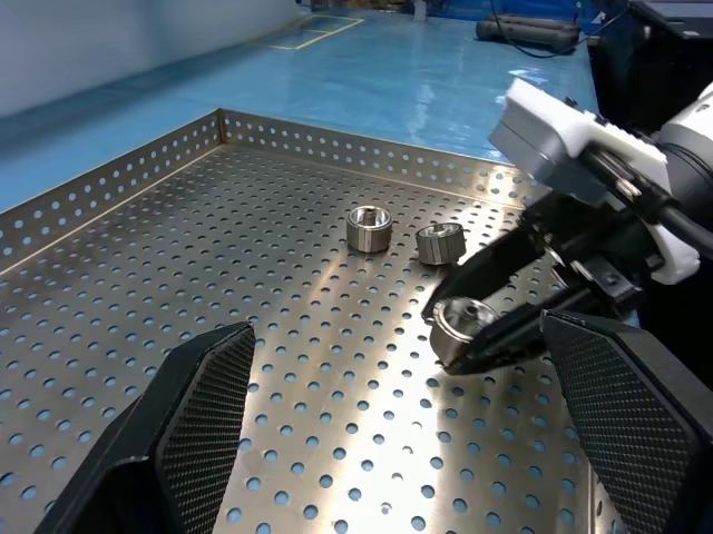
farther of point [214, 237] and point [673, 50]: point [673, 50]
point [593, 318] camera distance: 4 inches
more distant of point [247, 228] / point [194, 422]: point [247, 228]
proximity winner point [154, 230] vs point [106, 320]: point [106, 320]
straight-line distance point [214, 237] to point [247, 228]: 1 inch
